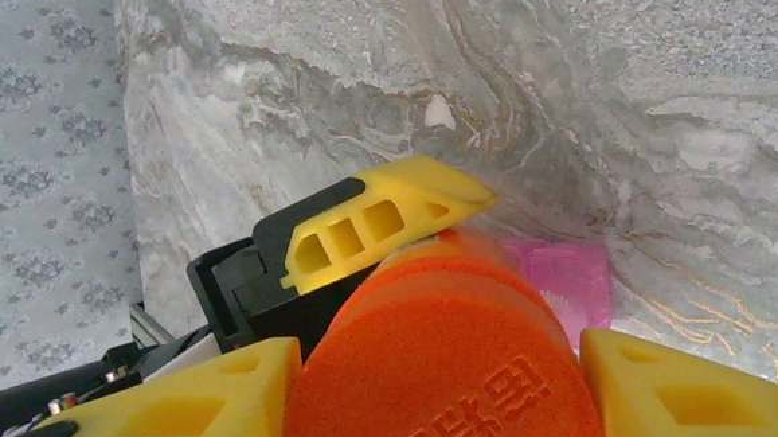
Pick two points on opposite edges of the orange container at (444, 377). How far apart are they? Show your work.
Physical span ≈ 3.9 cm
Edge pixels: (312, 356), (574, 356)
Span in the image = 574 - 312 = 262 px
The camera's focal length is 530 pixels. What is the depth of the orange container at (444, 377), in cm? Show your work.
Depth = focal length · physical span / span in the image = 530 · 3.9 / 262 = 7.9 cm
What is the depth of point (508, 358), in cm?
7.6
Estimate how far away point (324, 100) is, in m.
0.345
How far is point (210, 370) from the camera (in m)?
0.078
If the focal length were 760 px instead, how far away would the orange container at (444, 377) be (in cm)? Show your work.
Depth = focal length · physical span / span in the image = 760 · 3.9 / 262 = 11.3 cm
